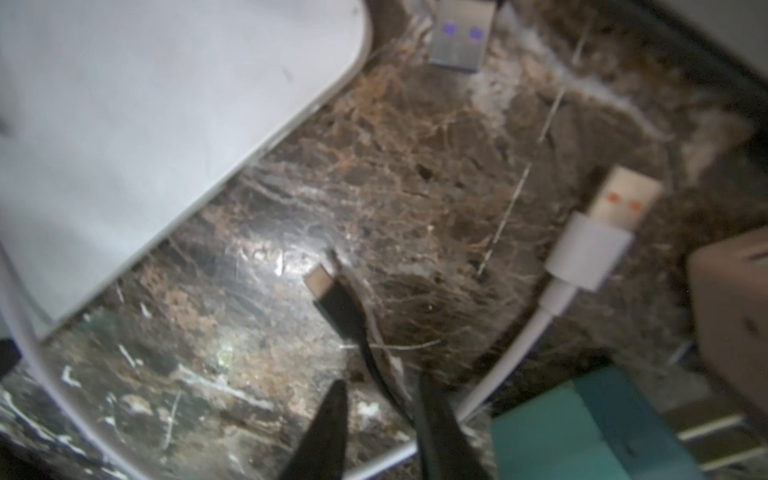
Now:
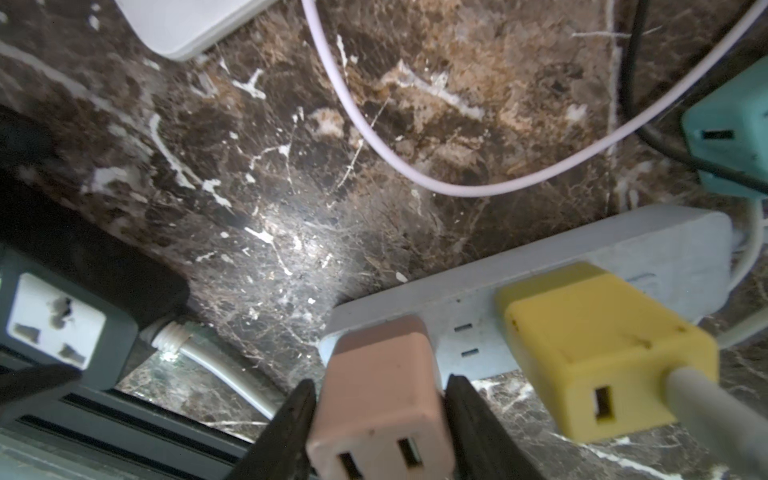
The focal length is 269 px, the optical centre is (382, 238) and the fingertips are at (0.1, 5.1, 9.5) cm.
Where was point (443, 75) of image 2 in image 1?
[222, 375]
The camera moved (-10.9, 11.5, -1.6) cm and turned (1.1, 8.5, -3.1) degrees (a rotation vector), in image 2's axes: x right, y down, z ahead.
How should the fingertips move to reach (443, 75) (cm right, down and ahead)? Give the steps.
Match in image 1: (222, 375)
Lens distortion: small
Corrected for the turn = (222, 375) rotated by (-1.1, -8.5, 3.1) degrees = (151, 386)
Shift in y = 386 - 75 = 311 px
Pixels from centre = 386 - 238 = 148 px
Depth = (focal length * move down - pixels from centre * move ahead) / shift = (269 * 11.5 - 148 * (-1.6)) / 311 = (3093.5 - (-236.8)) / 311 = 3330.3 / 311 = 10.7 cm
Right of the camera: about 2.4 cm
Down from the camera: about -6.0 cm
Offset = (right, down, depth) - fingertips = (2.4, -6.0, 10.7) - (0.1, 5.1, 9.5) = (2.3, -11.1, 1.2) cm
Between the fingers? no
